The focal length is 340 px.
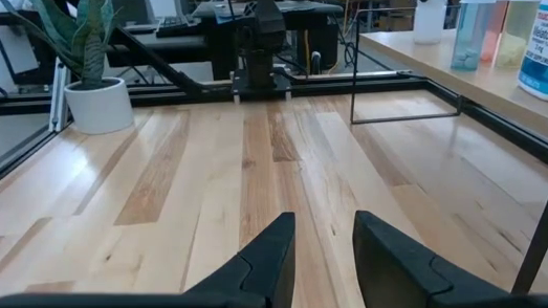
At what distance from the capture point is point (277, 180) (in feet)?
1.421

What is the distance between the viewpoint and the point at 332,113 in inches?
25.00

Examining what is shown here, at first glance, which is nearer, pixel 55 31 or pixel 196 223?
pixel 196 223

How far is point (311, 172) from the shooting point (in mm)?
447

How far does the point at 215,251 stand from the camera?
1.059ft

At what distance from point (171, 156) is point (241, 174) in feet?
0.418

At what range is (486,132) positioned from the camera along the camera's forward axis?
20.76 inches

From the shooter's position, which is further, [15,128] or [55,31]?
[15,128]

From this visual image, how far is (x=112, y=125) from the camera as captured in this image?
61.4 centimetres

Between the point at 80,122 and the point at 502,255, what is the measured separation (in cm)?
64.4

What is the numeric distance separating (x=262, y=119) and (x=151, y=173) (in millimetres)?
231

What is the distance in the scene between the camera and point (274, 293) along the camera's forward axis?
63mm

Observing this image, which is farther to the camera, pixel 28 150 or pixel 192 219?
pixel 28 150

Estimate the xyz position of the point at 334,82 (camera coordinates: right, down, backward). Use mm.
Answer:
(141, -164, -785)

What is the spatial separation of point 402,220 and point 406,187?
2.71 inches

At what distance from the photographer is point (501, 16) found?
0.292 m

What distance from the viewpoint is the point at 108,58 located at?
855 mm

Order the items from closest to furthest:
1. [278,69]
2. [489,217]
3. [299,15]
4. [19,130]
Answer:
[489,217]
[19,130]
[278,69]
[299,15]

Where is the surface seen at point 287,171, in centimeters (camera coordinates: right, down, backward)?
(1.9, 2.3, -45.4)

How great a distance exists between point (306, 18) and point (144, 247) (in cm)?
90.3

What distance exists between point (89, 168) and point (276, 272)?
50.2cm

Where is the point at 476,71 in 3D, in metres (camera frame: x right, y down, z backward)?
(0.177, -0.072, -0.290)

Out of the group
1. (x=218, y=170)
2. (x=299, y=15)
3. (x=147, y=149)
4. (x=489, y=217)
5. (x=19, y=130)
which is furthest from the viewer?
(x=299, y=15)
